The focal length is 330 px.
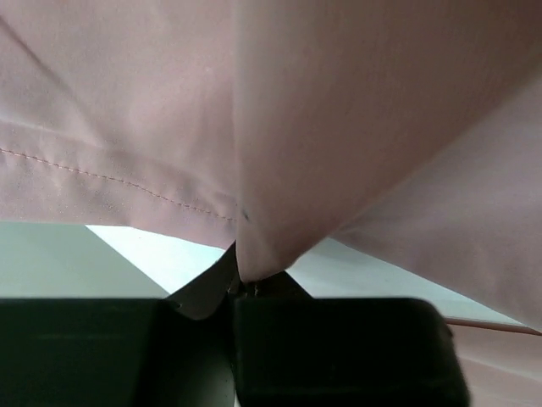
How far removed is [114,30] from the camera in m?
0.097

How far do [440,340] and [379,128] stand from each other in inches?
2.61

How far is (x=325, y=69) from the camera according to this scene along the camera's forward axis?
8.0 centimetres

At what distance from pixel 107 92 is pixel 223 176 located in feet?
0.163

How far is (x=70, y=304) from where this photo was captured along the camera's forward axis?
0.034 metres

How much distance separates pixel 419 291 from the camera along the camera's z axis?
0.138 meters

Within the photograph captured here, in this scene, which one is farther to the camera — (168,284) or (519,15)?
(168,284)

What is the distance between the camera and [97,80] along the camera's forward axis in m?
0.113

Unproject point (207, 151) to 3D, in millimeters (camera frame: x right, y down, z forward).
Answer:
(-20, -20, 118)

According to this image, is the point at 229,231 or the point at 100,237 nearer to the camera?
the point at 229,231

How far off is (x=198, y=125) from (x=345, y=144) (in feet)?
0.160

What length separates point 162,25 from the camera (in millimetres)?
92

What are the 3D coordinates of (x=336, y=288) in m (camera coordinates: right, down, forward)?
(0.035, 0.040, 0.162)

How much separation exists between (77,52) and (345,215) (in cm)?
10.5

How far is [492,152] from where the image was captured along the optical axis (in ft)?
0.272

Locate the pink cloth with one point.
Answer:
[279, 153]

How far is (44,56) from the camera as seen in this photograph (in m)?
0.113

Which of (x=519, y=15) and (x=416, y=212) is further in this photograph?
(x=416, y=212)
